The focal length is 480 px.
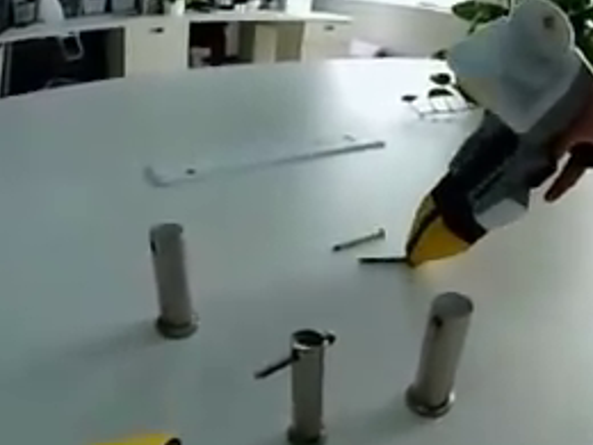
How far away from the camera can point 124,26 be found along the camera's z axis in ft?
8.434

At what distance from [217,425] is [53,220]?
27.2 cm

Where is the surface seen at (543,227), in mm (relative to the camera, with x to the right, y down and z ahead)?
(235, 4, 419)

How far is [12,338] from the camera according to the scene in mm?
261

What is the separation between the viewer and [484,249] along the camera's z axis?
0.378m

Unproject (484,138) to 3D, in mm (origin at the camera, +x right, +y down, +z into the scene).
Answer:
(128, -59, 312)

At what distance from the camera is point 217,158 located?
21.07 inches

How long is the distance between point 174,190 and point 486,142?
0.947 ft

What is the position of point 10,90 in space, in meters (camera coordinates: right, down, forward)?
(-2.391, -1.064, 3.364)

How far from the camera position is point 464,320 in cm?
20.0

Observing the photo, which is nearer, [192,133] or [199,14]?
[192,133]

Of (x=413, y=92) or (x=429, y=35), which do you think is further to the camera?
(x=429, y=35)

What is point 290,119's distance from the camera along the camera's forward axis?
2.259ft

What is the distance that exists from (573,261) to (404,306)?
6.95 inches

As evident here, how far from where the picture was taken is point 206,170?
503 millimetres

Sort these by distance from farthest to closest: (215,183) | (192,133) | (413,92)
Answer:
(413,92) > (192,133) > (215,183)

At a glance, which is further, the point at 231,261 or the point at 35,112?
the point at 35,112

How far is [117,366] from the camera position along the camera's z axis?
0.251 meters

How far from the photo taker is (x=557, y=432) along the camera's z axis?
20.8 centimetres

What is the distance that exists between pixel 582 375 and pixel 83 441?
11.06 inches

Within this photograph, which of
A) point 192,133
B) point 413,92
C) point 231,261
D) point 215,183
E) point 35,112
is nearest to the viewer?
point 231,261

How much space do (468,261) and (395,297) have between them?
8.3cm

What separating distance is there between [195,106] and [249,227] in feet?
1.361
